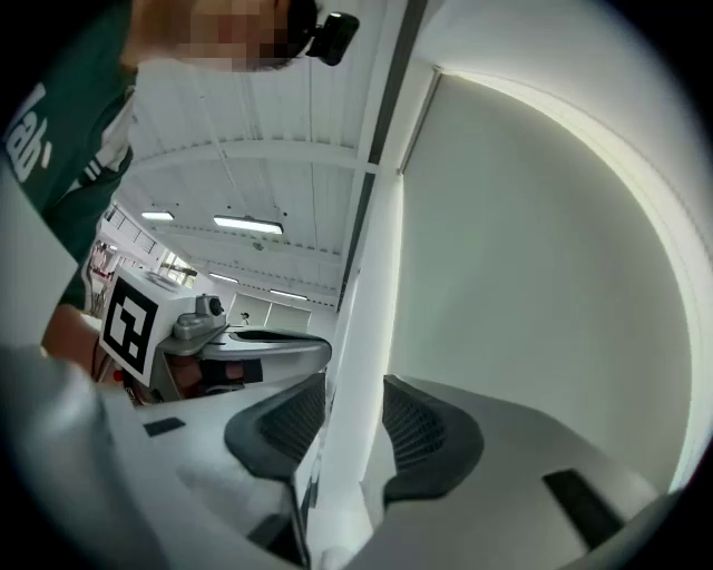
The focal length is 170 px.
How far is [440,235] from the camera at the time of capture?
466 millimetres

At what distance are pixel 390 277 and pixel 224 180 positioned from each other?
243.8 cm

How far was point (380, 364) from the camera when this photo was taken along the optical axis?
0.656 m

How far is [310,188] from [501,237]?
1993 millimetres

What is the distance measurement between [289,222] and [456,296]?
2.512 m

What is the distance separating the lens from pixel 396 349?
635 millimetres

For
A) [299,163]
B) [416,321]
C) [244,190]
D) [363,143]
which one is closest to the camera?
[416,321]

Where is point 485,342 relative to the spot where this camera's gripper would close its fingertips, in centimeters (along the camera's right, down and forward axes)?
(22.0, 3.7, 13.2)

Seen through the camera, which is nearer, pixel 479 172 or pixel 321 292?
pixel 479 172

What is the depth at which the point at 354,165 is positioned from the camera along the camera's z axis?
4.059 ft

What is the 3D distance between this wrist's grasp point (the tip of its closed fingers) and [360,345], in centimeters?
62.7

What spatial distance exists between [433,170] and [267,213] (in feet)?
7.666

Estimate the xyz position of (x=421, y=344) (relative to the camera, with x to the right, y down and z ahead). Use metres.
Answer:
(0.182, 0.162, 0.459)

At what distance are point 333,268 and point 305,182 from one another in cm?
192.5

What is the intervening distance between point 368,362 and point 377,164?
1471mm

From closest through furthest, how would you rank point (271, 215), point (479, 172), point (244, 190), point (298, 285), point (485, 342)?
point (485, 342), point (479, 172), point (244, 190), point (271, 215), point (298, 285)

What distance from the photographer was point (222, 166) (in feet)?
4.596

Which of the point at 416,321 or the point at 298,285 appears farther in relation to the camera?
the point at 298,285

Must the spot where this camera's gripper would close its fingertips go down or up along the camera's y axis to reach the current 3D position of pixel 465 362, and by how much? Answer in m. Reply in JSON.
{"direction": "down", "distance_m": 0.087}

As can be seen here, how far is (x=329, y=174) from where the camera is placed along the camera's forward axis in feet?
4.996

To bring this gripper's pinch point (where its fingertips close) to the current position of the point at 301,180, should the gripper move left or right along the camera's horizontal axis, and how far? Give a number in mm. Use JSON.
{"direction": "left", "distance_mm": 628}

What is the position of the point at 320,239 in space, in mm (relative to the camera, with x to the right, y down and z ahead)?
(-611, -781, 2581)

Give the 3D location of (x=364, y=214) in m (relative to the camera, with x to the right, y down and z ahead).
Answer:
(0.075, -0.910, 1.946)

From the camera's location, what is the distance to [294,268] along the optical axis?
368.7 cm

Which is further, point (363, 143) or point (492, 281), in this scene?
point (363, 143)

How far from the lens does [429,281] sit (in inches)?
19.36

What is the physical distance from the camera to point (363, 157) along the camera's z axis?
1162 millimetres
